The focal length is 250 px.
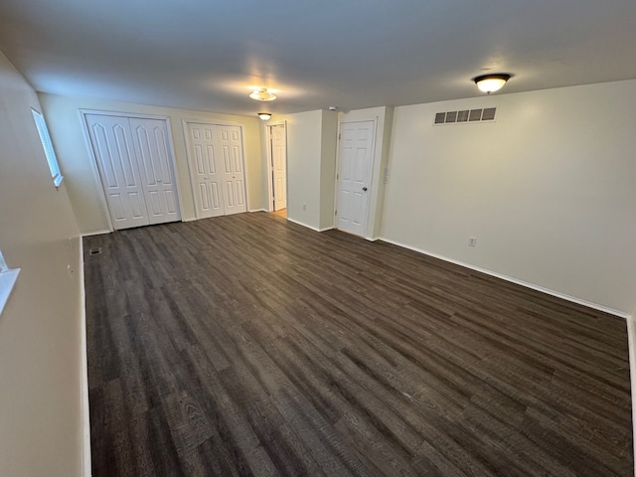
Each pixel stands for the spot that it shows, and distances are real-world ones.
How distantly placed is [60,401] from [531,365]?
309 cm

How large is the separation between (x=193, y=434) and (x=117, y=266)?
2.95 m

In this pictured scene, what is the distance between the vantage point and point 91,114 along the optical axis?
14.0ft

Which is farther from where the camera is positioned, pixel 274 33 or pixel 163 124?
pixel 163 124

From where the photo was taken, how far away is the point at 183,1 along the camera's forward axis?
1262mm

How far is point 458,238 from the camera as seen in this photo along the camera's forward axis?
382 cm

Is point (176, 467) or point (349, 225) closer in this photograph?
point (176, 467)

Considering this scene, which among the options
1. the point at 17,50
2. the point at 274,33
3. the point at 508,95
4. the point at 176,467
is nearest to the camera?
the point at 176,467

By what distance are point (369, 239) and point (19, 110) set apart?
4.50m

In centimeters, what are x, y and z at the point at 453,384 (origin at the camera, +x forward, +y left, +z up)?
(189, -101, -109)

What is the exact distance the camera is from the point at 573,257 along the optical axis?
290 cm

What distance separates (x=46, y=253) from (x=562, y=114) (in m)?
4.69

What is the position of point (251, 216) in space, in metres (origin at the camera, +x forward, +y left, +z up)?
(6.26, 1.63, 0.55)

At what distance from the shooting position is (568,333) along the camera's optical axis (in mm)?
2447

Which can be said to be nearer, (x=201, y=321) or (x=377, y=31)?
(x=377, y=31)

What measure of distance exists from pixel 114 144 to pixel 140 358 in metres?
4.31

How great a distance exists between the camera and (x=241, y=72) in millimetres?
2414

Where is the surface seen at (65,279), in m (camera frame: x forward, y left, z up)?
(2.02, 2.01, -0.33)

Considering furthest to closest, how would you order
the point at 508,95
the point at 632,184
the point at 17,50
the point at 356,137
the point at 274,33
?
1. the point at 356,137
2. the point at 508,95
3. the point at 632,184
4. the point at 17,50
5. the point at 274,33

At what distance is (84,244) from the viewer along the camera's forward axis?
420cm

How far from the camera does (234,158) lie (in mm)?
6027

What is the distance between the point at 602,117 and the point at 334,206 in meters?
3.80

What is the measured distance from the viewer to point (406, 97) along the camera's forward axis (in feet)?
11.2
